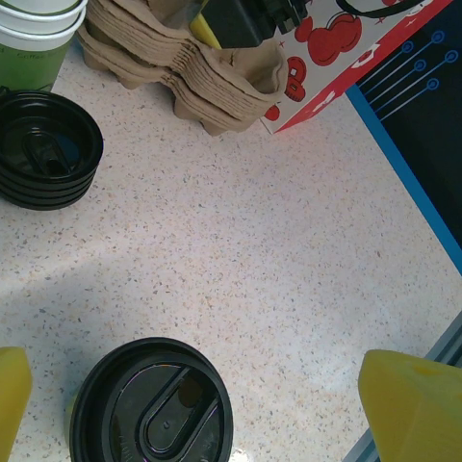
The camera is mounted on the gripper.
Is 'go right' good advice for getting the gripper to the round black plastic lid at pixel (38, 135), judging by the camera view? no
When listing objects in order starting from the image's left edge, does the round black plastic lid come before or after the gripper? before
